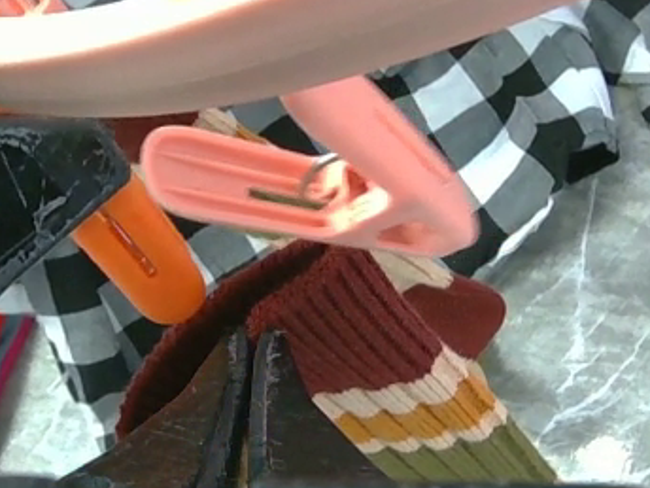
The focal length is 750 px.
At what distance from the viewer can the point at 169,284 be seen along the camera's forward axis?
14.4cm

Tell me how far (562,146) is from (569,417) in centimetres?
14.6

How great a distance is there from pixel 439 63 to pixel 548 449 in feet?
0.868

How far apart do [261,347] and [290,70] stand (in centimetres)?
6.7

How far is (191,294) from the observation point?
147 mm

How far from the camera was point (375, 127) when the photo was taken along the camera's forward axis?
4.13 inches

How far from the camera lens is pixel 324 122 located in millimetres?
99

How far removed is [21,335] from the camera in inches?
24.48

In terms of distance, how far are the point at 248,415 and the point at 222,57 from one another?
52 mm

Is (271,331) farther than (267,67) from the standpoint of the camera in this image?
Yes

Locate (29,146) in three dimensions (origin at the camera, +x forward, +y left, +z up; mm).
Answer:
(114, 46, 15)

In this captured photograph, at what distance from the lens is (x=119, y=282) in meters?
0.141

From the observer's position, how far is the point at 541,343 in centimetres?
42.4

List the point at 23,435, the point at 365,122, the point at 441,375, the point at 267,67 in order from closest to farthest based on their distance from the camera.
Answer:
the point at 267,67 → the point at 365,122 → the point at 441,375 → the point at 23,435

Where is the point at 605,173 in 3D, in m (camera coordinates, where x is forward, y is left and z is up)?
(0.444, -0.163, 0.041)

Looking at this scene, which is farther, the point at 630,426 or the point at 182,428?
the point at 630,426

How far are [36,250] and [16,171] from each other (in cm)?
1.4

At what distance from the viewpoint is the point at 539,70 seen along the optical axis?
18.40 inches

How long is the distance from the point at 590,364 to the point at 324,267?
30.0 cm

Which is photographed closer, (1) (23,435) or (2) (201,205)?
(2) (201,205)

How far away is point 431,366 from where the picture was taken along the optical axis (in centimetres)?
17.0

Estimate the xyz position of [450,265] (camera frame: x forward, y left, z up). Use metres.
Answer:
(0.450, -0.075, -0.013)

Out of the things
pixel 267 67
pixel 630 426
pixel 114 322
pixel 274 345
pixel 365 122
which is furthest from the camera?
pixel 114 322
